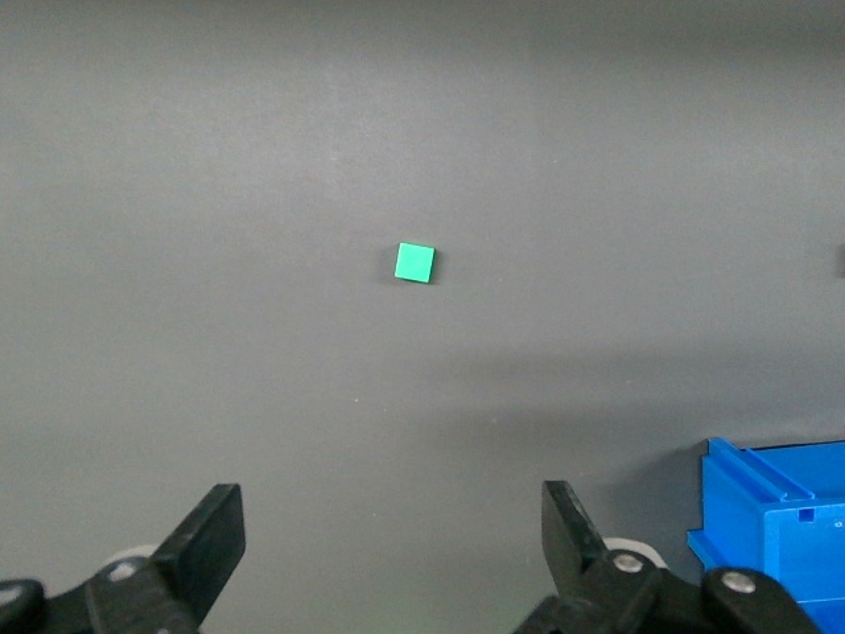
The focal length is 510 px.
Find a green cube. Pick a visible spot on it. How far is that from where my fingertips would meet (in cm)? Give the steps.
Where the fingertips would meet: at (394, 516), depth ≈ 16.4 cm
Green cube: at (415, 260), depth ≈ 53.9 cm
Forward = object depth - fingertip depth = 53.9 - 16.4 = 37.5 cm
Right of the fingertips ≈ -0.2 cm
Down from the fingertips ≈ -12.7 cm
Straight-line distance = √(forward² + right² + down²) = √(37.5² + (-0.2)² + (-12.7)²) = 39.6 cm
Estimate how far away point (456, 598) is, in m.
0.625
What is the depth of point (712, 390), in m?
0.575
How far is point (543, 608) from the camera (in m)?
0.086
